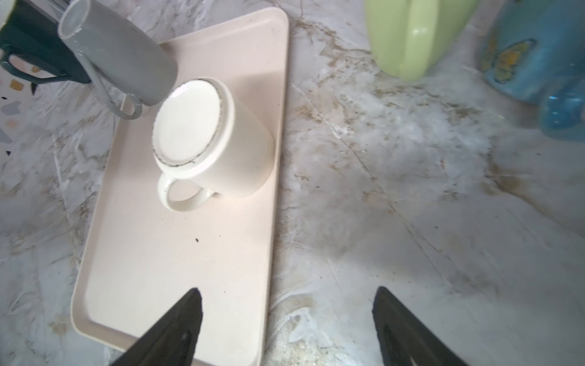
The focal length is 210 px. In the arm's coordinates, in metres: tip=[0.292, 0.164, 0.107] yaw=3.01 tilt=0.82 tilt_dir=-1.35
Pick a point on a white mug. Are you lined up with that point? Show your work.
White mug: at (212, 141)
Going straight down, the gripper lands at: (326, 275)
Offset right in the picture ≈ -0.062 m
Offset up in the picture ≈ 0.089 m
Picture right, in the arm's axes = (cos(yaw), sin(yaw)) = (cos(3.01), sin(3.01)) = (-0.991, 0.131)
Picture up, in the arm's axes = (-sin(yaw), cos(yaw)) = (-0.131, -0.991)
Move = offset right * picture right + offset up * picture up = -0.062 * (-0.991, 0.131) + 0.089 * (-0.131, -0.991) = (0.050, -0.096) m
New position = tip + move = (0.292, 0.164) + (0.050, -0.096) = (0.342, 0.068) m
Distance to move = sqrt(0.050^2 + (-0.096)^2) = 0.108 m
Lined up (within 0.02 m)? 0.108 >= 0.02, so no
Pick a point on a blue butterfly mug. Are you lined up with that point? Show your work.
Blue butterfly mug: at (527, 78)
Going straight down, the gripper lands at: (326, 275)
Offset right in the picture ≈ 0.148 m
Offset up in the picture ≈ 0.125 m
Picture right, in the arm's axes = (cos(yaw), sin(yaw)) = (cos(3.01), sin(3.01)) = (-0.991, 0.131)
Picture up, in the arm's axes = (-sin(yaw), cos(yaw)) = (-0.131, -0.991)
Move = offset right * picture right + offset up * picture up = 0.148 * (-0.991, 0.131) + 0.125 * (-0.131, -0.991) = (-0.163, -0.104) m
New position = tip + move = (0.292, 0.164) + (-0.163, -0.104) = (0.129, 0.060) m
Distance to move = sqrt((-0.163)^2 + (-0.104)^2) = 0.193 m
Lined up (within 0.02 m)? 0.193 >= 0.02, so no
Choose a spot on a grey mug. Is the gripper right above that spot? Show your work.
Grey mug: at (118, 55)
Going straight down, the gripper lands at: (326, 275)
Offset right in the picture ≈ -0.220 m
Offset up in the picture ≈ 0.224 m
Picture right, in the arm's axes = (cos(yaw), sin(yaw)) = (cos(3.01), sin(3.01)) = (-0.991, 0.131)
Picture up, in the arm's axes = (-sin(yaw), cos(yaw)) = (-0.131, -0.991)
Move = offset right * picture right + offset up * picture up = -0.220 * (-0.991, 0.131) + 0.224 * (-0.131, -0.991) = (0.189, -0.251) m
New position = tip + move = (0.292, 0.164) + (0.189, -0.251) = (0.481, -0.087) m
Distance to move = sqrt(0.189^2 + (-0.251)^2) = 0.314 m
Lined up (within 0.02 m)? 0.314 >= 0.02, so no
